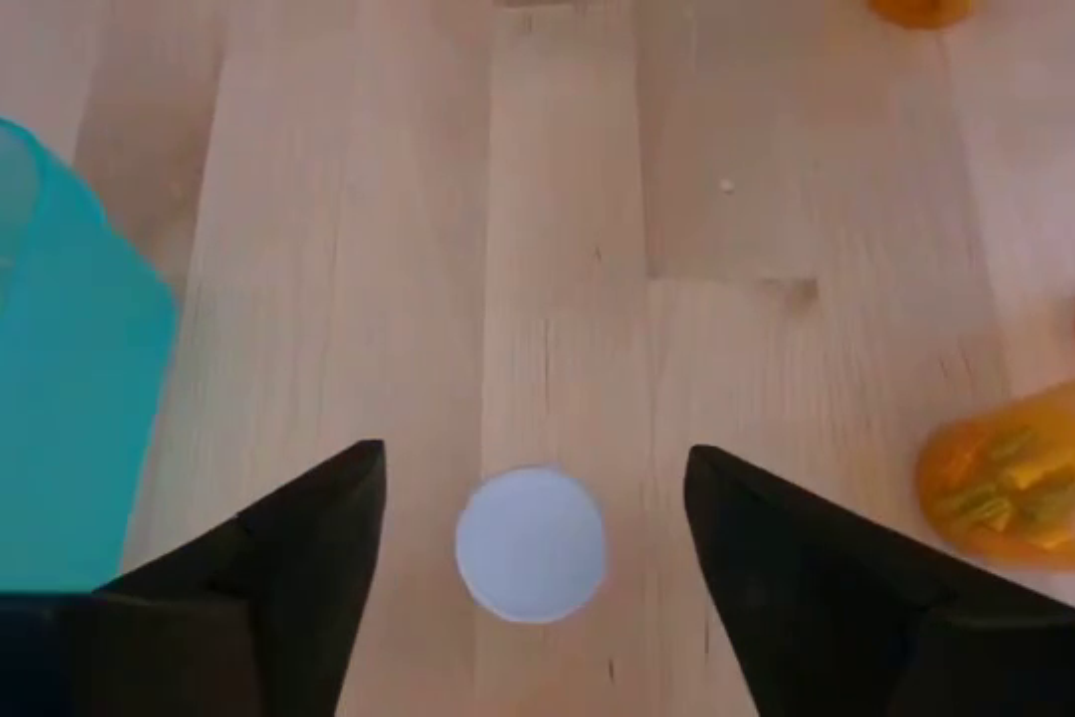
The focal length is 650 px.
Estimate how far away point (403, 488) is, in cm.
17.9
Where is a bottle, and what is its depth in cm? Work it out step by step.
Pixel: (1016, 461)
Edge pixels: (1013, 405), (1013, 562)
Apparent span = 562 - 405 = 157 px
True span ~ 3.7 cm
Depth = focal length * true span / apparent span = 650 * 3.7 / 157 = 15.3 cm
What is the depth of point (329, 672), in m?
0.079
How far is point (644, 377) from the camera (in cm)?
18.2
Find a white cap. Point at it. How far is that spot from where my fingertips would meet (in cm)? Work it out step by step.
Where the fingertips would meet: pixel (539, 478), depth ~ 11.0 cm
White cap: pixel (528, 528), depth ~ 11.3 cm
Ahead = object depth - fingertip depth = 11.3 - 11.0 = 0.3 cm
Right of the fingertips ~ -0.1 cm
Down from the fingertips ~ 1.0 cm
Total distance = sqrt(ahead**2 + right**2 + down**2) = sqrt(0.3**2 + (-0.1)**2 + 1.0**2) = 1.0 cm
